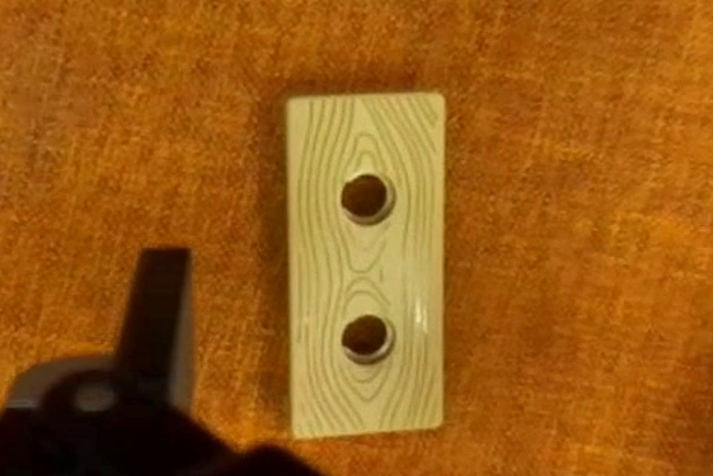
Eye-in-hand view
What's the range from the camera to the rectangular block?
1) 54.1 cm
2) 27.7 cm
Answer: 2
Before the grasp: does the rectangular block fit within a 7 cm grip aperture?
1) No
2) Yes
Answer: 2
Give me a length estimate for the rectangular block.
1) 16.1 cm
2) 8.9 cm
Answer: 2
